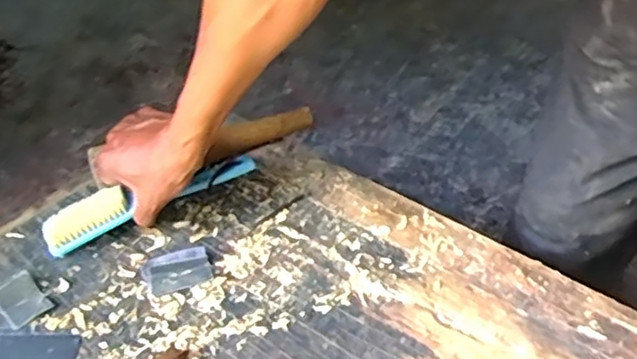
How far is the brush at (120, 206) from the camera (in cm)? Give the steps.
Edge pixels: (46, 247), (248, 156)
Real size across the view ≈ 23.9 cm
Size in pixels = √((248 − 46)² + (247 − 156)²) = 222 px
Focal length ≈ 660 px
Distance from the camera = focal length × real size / size in pixels = 660 × 23.9 / 222 = 71.1 cm
